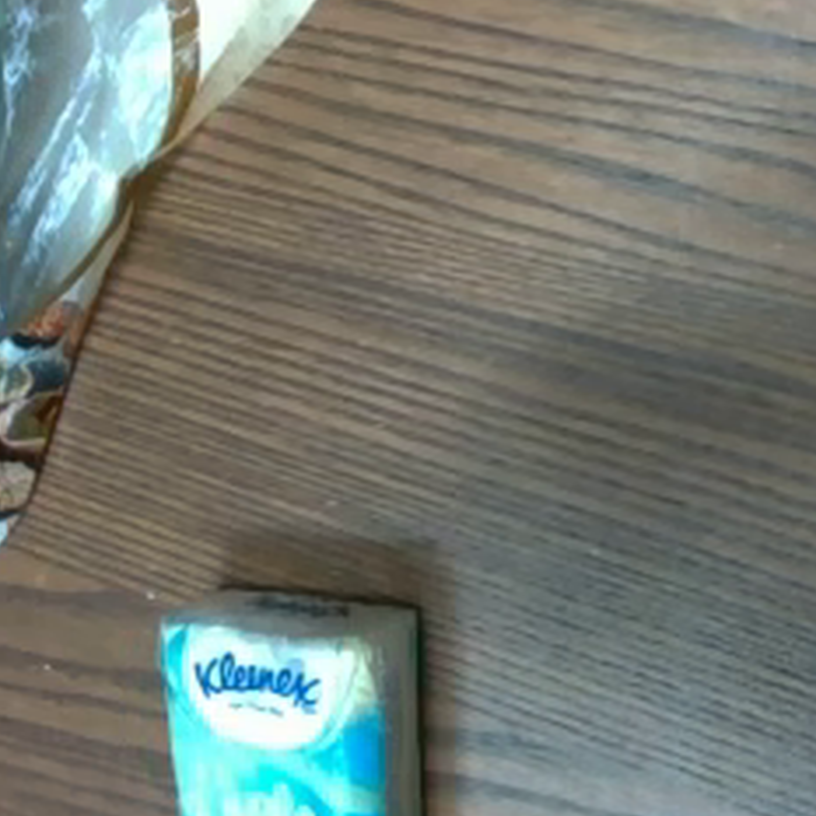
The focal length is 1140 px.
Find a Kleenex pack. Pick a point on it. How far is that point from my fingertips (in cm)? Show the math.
Where the fingertips would meet: pixel (443, 775), depth ~ 9.5 cm
Kleenex pack: pixel (288, 667), depth ~ 23.2 cm
Ahead = object depth - fingertip depth = 23.2 - 9.5 = 13.7 cm
Right of the fingertips ~ -3.2 cm
Down from the fingertips ~ 2.8 cm
Total distance = sqrt(ahead**2 + right**2 + down**2) = sqrt(13.7**2 + (-3.2)**2 + 2.8**2) = 14.3 cm
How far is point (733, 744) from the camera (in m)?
0.232
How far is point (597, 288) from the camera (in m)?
0.227
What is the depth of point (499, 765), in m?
0.251
